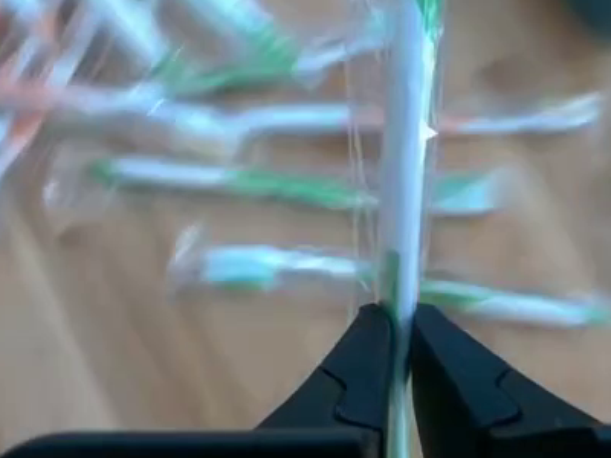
(1) Quick one: depth of the green brush @ column 405, row 132 in mm? Return JSON.
Solution: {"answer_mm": 99}
(2) Could you estimate how far the point at column 164, row 328 is from the camera in mm? Return JSON.
Solution: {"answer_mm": 222}
(3) How far from the camera would you say the point at column 225, row 408 is in mm? Return JSON.
Solution: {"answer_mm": 215}
(4) Compare the point at column 471, row 388 with the point at column 110, row 309: which one is closer to the camera? Return JSON.
Solution: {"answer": "point at column 471, row 388"}
(5) What's the distance between the green brush @ column 405, row 132 and the point at column 69, row 118 in mm? Return JSON.
Solution: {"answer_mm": 175}
(6) The point at column 164, row 328 and the point at column 145, row 387: distance in mm? Return JSON.
Solution: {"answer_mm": 25}
(7) From where this photo was taken, how far away is the point at column 526, row 74 in mm? Return JSON.
Solution: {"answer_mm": 242}
(8) Report the depth value at the point at column 69, row 118. Use mm. Return JSON.
Solution: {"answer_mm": 223}
